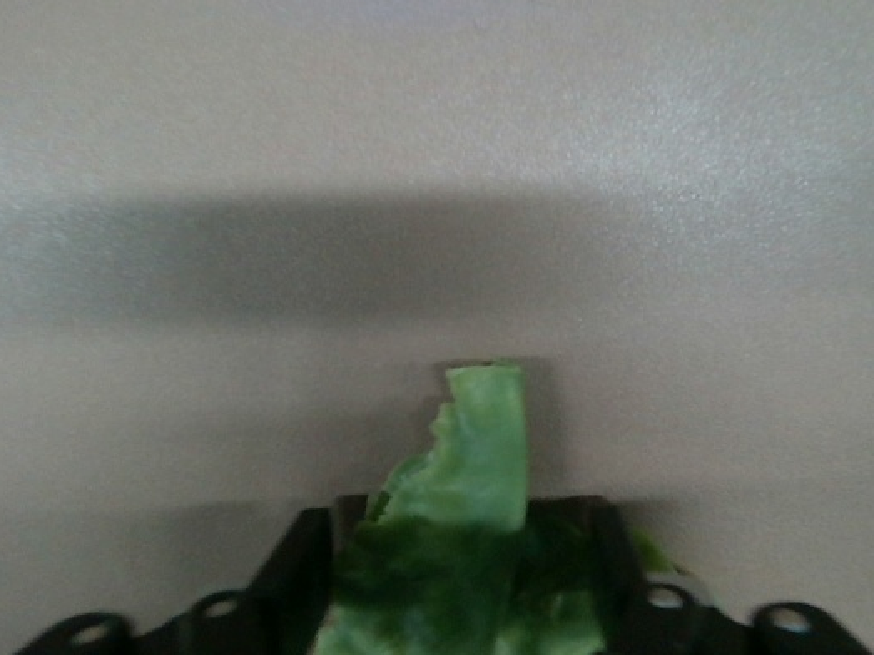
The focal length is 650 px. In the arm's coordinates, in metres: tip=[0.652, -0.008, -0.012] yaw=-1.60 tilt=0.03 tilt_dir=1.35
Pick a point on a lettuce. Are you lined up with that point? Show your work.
Lettuce: pixel (450, 580)
Spot straight below the gripper: (461, 532)
Gap right in the image ≈ 0.001 m
Gap up in the image ≈ 0.006 m, after correcting for the viewing angle (in raw pixels, the point is below the landing spot)
Image right, in the arm's axes = (cos(yaw), sin(yaw)) = (cos(-1.60), sin(-1.60)) = (-0.029, -1.000)
Image up, in the arm's axes = (-sin(yaw), cos(yaw)) = (1.000, -0.029)
Move = gap right × image right + gap up × image up = 0.001 × (-0.029, -1.000) + 0.006 × (1.000, -0.029) = (0.006, -0.001) m
New position = tip + move = (0.652, -0.008) + (0.006, -0.001) = (0.658, -0.009) m
Distance to move = √(0.006² + (-0.001)²) = 0.006 m
Lined up (within 0.02 m)? 0.006 < 0.02, so yes
